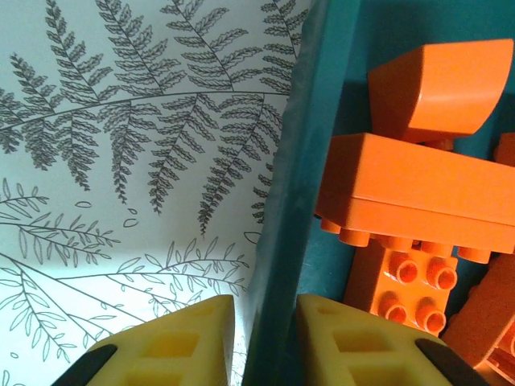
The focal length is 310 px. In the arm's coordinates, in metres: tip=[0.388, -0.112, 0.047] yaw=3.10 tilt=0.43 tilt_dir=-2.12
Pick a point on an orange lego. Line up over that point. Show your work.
Orange lego: pixel (438, 92)
Where the gripper would land: (266, 308)
Offset right in the picture ≈ 0.054 m
Offset up in the picture ≈ 0.064 m
Picture right, in the arm's axes = (cos(yaw), sin(yaw)) = (cos(3.10), sin(3.10)) = (-0.999, 0.042)
Picture up, in the arm's axes = (-sin(yaw), cos(yaw)) = (-0.042, -0.999)
Move = offset right × picture right + offset up × picture up = 0.054 × (-0.999, 0.042) + 0.064 × (-0.042, -0.999) = (-0.057, -0.062) m
Target = tip + move = (0.388, -0.112) + (-0.057, -0.062) = (0.331, -0.174) m
Distance to move = √((-0.057)² + (-0.062)²) = 0.084 m
Already lined up (within 0.02 m)? 0.084 ≥ 0.02, so no
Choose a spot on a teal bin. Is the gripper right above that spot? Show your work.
Teal bin: pixel (323, 108)
Where the gripper would land: (266, 308)
Offset right in the picture ≈ 0.009 m
Offset up in the picture ≈ 0.054 m
Picture right, in the arm's axes = (cos(yaw), sin(yaw)) = (cos(3.10), sin(3.10)) = (-0.999, 0.042)
Picture up, in the arm's axes = (-sin(yaw), cos(yaw)) = (-0.042, -0.999)
Move = offset right × picture right + offset up × picture up = 0.009 × (-0.999, 0.042) + 0.054 × (-0.042, -0.999) = (-0.011, -0.054) m
Target = tip + move = (0.388, -0.112) + (-0.011, -0.054) = (0.377, -0.166) m
Distance to move = √((-0.011)² + (-0.054)²) = 0.055 m
Lined up (within 0.02 m)? 0.055 ≥ 0.02, so no
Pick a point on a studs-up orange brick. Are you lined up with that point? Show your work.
Studs-up orange brick: pixel (403, 287)
Where the gripper would land: (266, 308)
Offset right in the picture ≈ 0.052 m
Offset up in the picture ≈ -0.002 m
Picture right, in the arm's axes = (cos(yaw), sin(yaw)) = (cos(3.10), sin(3.10)) = (-0.999, 0.042)
Picture up, in the arm's axes = (-sin(yaw), cos(yaw)) = (-0.042, -0.999)
Move = offset right × picture right + offset up × picture up = 0.052 × (-0.999, 0.042) + (-0.002) × (-0.042, -0.999) = (-0.052, 0.004) m
Target = tip + move = (0.388, -0.112) + (-0.052, 0.004) = (0.336, -0.108) m
Distance to move = √((-0.052)² + 0.004²) = 0.052 m
Lined up (within 0.02 m)? 0.052 ≥ 0.02, so no
